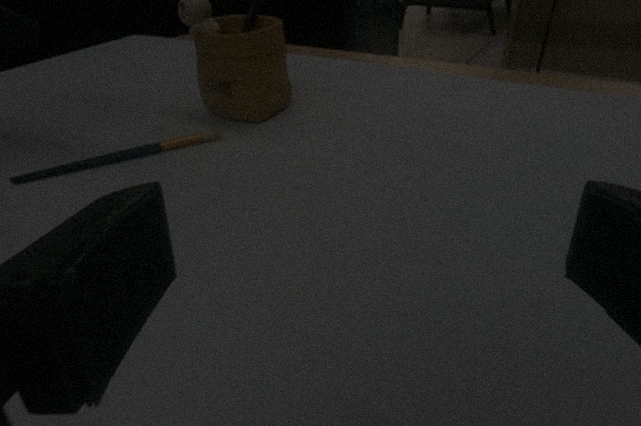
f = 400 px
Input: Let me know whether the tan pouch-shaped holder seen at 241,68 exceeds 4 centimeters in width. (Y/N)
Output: Y
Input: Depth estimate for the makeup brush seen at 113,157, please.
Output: Roughly 31.3 centimeters
